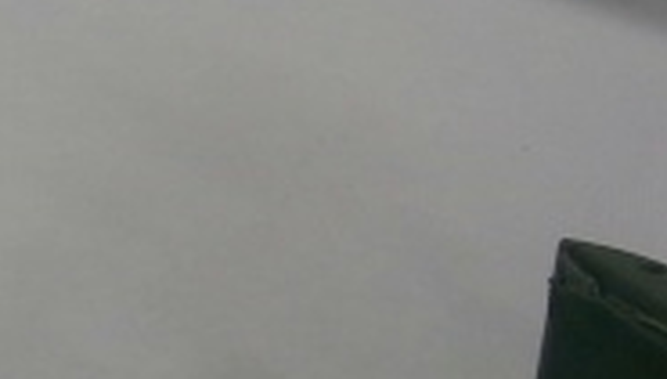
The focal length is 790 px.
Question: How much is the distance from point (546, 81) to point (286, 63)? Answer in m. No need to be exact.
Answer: approx 0.06 m

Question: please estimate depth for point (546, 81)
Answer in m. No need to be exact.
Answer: The depth is 0.20 m.

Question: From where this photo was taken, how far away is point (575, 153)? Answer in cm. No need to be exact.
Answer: 19 cm, roughly.

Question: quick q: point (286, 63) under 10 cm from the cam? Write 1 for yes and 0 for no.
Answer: 0

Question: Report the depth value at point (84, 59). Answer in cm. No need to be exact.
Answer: 19 cm, roughly.

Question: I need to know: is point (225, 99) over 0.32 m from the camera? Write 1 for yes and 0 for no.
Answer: 0

